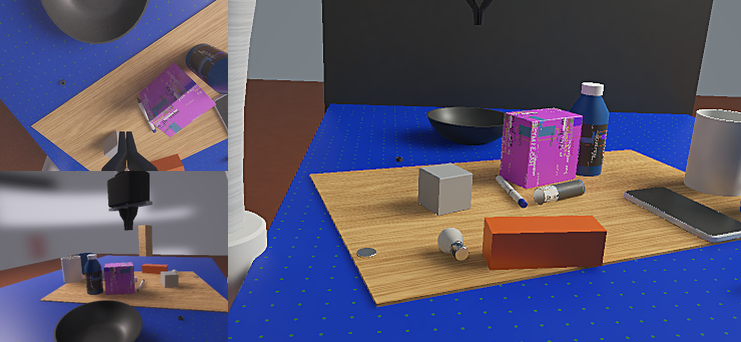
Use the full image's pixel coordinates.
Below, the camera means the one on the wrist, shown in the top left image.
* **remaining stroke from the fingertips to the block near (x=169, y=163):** 191 mm
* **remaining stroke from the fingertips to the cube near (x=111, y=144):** 168 mm
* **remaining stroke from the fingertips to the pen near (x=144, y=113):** 195 mm
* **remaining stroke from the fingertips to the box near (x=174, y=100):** 114 mm
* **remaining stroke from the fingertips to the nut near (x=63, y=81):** 190 mm
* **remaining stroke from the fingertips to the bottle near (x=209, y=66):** 132 mm
